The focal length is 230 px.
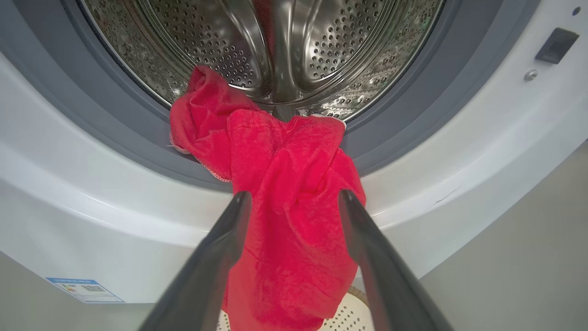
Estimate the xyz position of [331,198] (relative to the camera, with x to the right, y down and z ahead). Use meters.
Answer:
(0.035, 0.017, 0.202)

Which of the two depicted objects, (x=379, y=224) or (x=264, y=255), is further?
(x=379, y=224)

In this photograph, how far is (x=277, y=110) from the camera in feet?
1.58

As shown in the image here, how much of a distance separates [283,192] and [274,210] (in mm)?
18

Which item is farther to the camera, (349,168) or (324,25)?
(324,25)

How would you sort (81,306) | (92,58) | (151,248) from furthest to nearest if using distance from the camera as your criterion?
(81,306)
(151,248)
(92,58)

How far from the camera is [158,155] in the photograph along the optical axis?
0.645ft

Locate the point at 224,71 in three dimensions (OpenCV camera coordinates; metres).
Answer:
(-0.153, -0.245, 0.500)

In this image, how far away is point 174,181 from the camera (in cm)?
22.1

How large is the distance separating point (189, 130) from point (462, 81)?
24.0 centimetres

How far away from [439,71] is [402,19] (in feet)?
1.08

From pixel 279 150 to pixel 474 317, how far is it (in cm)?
60.3

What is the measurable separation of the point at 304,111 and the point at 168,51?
0.31 metres

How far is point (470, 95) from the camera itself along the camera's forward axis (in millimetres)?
173

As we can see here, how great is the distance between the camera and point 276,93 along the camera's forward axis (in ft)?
1.70

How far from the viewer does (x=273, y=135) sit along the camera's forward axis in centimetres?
22.1

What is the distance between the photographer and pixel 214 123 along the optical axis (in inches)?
9.34

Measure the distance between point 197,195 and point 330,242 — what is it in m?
0.15

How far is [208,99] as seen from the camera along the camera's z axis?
0.26 meters

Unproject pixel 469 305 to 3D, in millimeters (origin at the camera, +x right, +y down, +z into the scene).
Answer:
(398, 283, 488)

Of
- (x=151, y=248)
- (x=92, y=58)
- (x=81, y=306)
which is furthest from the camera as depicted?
(x=81, y=306)

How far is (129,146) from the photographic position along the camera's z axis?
186 millimetres

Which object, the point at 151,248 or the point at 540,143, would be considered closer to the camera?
the point at 540,143
